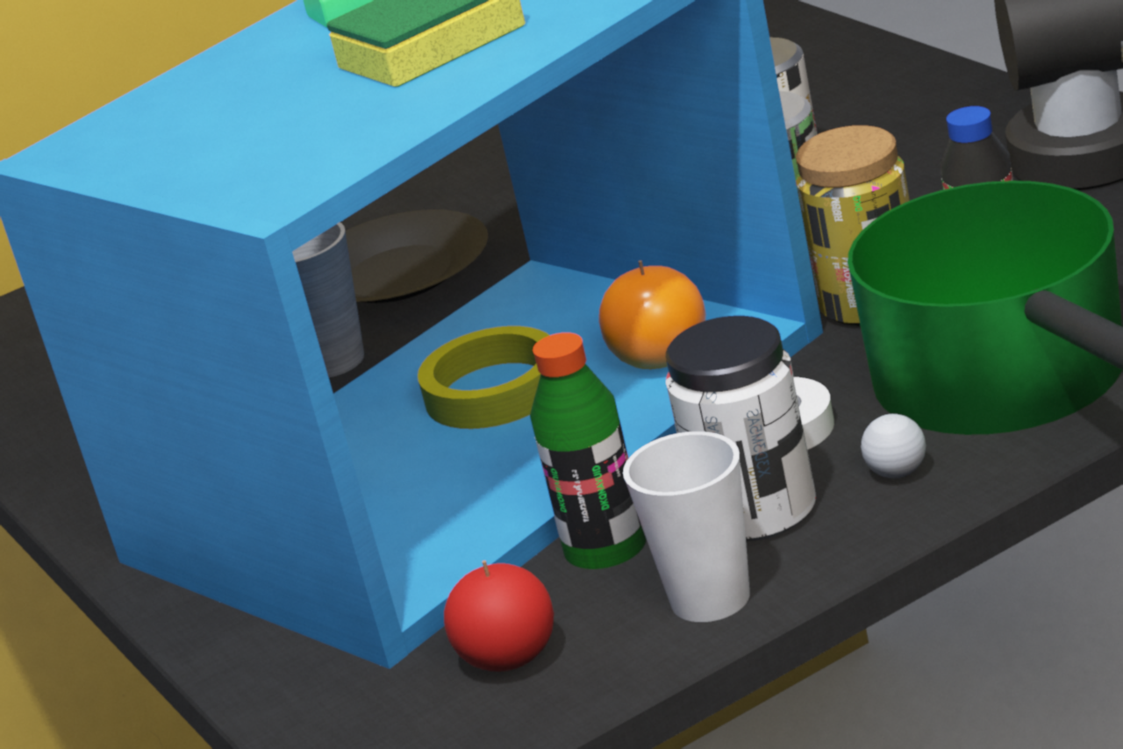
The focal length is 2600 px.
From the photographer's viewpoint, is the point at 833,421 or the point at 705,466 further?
the point at 833,421

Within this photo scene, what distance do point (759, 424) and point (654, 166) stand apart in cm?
32.2

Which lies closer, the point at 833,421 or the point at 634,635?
the point at 634,635

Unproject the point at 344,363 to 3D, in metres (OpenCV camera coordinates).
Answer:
(-0.158, -0.008, 1.899)

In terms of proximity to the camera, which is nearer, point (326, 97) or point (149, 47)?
point (326, 97)

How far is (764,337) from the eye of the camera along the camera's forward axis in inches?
61.45

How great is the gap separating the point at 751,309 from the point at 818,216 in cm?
9.2

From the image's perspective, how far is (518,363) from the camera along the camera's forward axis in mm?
1826

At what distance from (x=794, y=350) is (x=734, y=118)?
0.168 meters

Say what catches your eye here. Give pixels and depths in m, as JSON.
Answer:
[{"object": "pot", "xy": [998, 340], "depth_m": 1.610}, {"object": "jar", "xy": [747, 410], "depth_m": 1.545}]

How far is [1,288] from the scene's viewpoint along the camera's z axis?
2.149 meters

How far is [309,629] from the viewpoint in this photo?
160.0 cm

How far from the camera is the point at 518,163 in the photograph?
1.917 metres

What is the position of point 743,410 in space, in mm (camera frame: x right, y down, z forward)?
(108, 21, 1545)

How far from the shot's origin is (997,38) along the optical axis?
4.145 metres

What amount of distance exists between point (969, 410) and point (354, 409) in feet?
1.438

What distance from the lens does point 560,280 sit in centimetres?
192.6

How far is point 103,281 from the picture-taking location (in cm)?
156.2
